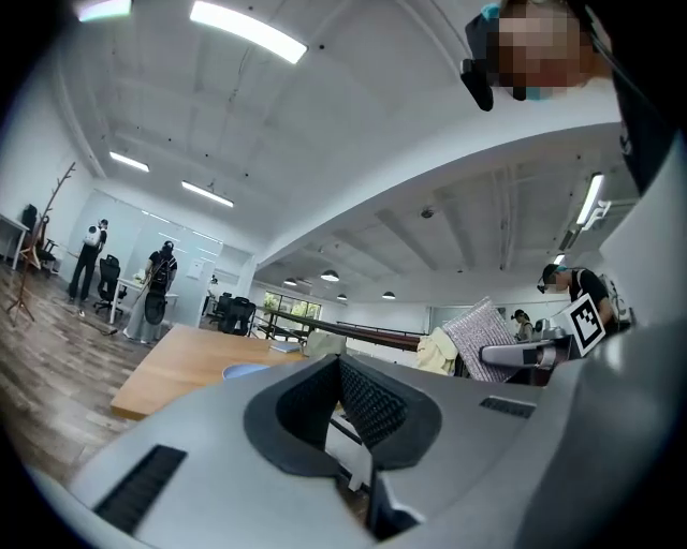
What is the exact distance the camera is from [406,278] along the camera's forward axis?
19.772 ft

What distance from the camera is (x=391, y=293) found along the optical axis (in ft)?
19.75

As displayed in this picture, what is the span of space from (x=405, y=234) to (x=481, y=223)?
1.90m

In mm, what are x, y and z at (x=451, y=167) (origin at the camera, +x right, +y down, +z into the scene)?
(791, -764, 889)

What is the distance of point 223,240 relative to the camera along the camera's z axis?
362.7cm

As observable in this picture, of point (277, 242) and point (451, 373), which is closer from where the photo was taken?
point (451, 373)

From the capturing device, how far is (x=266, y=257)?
374.3 centimetres

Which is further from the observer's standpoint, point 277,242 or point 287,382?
point 277,242

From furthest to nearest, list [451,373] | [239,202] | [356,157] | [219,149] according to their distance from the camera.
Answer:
[239,202]
[219,149]
[356,157]
[451,373]

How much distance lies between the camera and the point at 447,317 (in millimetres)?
5346

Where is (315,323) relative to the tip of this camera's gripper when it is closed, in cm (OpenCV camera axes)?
(-24.3, 40.3, 135.9)

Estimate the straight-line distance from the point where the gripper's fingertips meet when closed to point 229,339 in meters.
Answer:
1.11

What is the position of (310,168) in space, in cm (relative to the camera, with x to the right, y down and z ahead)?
(-57.2, -207.7, 279.8)

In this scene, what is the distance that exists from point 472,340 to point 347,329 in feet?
3.25

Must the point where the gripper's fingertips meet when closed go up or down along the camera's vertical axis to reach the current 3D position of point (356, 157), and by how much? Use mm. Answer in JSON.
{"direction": "up", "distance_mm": 1746}

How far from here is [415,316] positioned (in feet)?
18.59

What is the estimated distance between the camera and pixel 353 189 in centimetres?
171.5

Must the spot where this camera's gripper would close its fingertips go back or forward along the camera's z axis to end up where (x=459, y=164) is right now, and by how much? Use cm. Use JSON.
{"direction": "forward", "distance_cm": 72.9}

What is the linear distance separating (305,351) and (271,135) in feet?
10.71

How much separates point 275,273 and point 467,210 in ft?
22.14

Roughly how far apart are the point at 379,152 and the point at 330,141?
3.728 feet

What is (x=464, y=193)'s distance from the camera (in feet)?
7.94

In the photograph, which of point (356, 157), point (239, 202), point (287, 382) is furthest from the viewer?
point (239, 202)

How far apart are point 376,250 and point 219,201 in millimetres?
4319

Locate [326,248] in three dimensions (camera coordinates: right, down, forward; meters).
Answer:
(-0.439, -0.885, 5.285)

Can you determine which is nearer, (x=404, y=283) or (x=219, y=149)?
(x=219, y=149)

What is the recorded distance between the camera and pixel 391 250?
4829 mm
